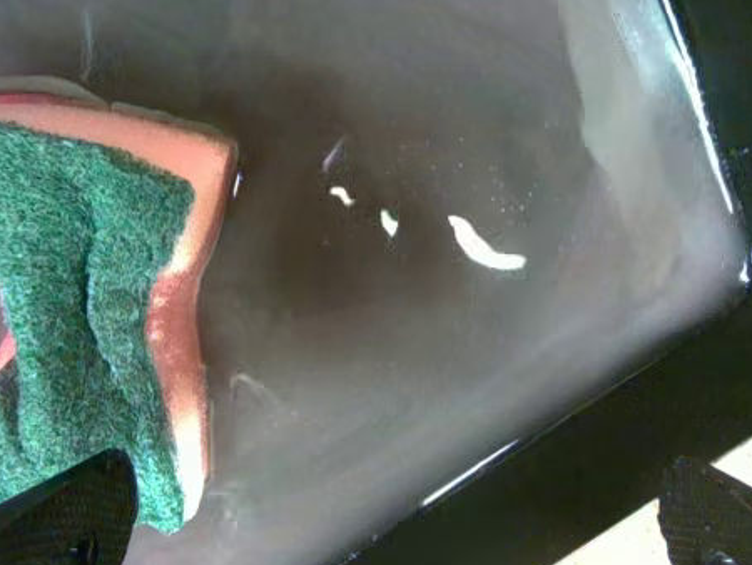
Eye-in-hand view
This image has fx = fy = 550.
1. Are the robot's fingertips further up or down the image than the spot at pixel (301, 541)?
In the image, the robot's fingertips appear further up.
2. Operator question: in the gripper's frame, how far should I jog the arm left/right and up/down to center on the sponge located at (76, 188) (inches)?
Move the gripper 2.2 inches to the left and 1.8 inches up.
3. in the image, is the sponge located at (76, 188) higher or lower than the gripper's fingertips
In the image, the sponge located at (76, 188) appears higher than the gripper's fingertips.
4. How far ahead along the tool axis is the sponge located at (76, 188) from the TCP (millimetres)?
22 millimetres along the approach axis.
